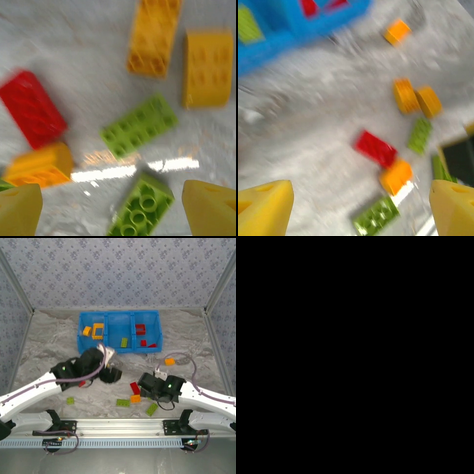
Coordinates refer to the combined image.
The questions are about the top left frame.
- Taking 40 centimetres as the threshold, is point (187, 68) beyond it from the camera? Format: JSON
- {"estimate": false}
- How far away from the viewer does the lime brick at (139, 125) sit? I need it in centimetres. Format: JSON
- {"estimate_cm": 16.3}
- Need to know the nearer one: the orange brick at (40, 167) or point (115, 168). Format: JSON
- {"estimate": "orange brick at (40, 167)"}
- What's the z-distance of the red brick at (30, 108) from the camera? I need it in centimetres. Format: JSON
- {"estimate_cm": 15.9}
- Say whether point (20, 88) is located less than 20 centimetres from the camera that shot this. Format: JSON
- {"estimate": true}
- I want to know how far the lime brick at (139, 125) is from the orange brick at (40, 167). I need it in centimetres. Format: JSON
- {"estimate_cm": 8.7}
